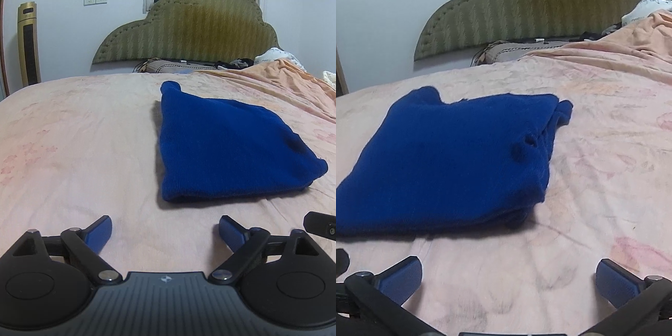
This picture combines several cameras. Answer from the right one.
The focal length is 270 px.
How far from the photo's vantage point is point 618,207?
0.646 feet

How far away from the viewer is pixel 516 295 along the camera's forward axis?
0.484ft

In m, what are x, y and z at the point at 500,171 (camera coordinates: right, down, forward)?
(-0.003, 0.003, 0.218)

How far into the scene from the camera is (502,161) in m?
0.23

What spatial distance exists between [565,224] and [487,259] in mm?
62

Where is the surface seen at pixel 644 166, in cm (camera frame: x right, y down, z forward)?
(13.2, -0.4, 23.7)

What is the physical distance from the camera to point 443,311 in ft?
0.47

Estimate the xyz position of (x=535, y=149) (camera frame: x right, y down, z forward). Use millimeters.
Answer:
(25, -15, 221)

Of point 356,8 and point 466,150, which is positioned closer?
point 466,150

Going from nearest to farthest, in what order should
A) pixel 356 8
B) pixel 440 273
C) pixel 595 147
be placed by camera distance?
pixel 440 273 → pixel 595 147 → pixel 356 8

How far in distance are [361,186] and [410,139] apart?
67 mm

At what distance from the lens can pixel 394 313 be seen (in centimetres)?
6.4

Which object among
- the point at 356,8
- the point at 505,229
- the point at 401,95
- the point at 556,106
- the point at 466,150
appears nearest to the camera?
the point at 505,229

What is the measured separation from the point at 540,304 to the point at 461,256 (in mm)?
66

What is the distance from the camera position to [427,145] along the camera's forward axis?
256 mm

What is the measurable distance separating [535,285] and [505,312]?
1.00 inches

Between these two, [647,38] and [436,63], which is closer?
[647,38]

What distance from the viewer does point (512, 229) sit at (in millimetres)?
197

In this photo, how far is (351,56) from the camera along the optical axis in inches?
53.23

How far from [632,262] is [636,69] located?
0.47m

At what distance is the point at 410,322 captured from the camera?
6.0cm

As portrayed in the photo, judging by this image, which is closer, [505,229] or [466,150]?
[505,229]

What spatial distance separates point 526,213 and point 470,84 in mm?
438
